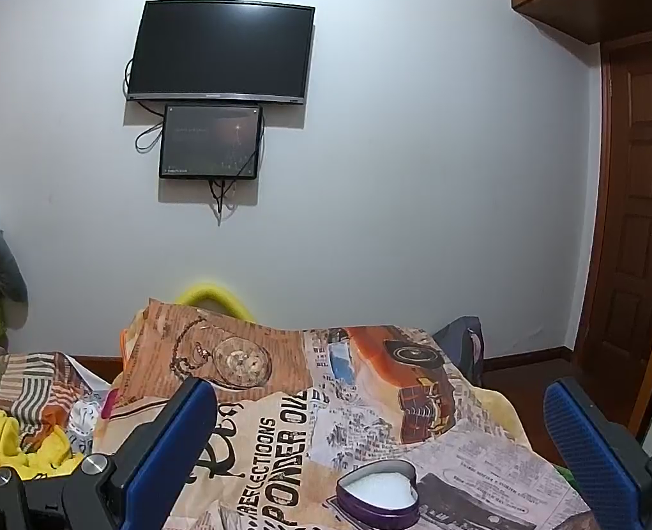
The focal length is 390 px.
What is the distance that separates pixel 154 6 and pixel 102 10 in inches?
11.32

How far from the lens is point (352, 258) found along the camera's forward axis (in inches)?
66.95

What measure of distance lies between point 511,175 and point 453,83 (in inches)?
21.94

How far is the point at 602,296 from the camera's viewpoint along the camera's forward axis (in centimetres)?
183.3

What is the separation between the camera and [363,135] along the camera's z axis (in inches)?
63.11

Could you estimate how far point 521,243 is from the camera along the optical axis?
1.892 metres

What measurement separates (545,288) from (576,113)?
3.482ft

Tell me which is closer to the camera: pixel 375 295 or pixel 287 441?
pixel 287 441

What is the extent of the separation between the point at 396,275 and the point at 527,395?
940 mm

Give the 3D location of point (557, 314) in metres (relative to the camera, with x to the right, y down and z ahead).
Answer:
(1.392, 0.304, 2.068)

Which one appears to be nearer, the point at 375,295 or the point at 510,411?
the point at 510,411

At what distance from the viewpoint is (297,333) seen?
113.1 centimetres

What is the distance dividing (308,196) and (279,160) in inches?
7.58

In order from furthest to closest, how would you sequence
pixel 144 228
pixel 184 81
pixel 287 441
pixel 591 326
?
pixel 591 326, pixel 144 228, pixel 184 81, pixel 287 441

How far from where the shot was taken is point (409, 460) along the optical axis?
491mm

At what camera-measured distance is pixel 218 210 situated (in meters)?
1.537

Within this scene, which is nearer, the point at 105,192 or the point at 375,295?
the point at 105,192

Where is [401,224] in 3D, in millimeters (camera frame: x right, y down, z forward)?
(335, -183, 1717)

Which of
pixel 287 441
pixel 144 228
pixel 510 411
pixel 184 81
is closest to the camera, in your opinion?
pixel 287 441

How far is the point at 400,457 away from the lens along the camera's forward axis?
0.501 m

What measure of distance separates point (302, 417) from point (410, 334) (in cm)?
52.0

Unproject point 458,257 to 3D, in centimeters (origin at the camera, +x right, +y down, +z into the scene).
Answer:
(63.3, -3.5, 181.4)

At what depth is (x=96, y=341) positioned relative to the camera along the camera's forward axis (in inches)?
59.36
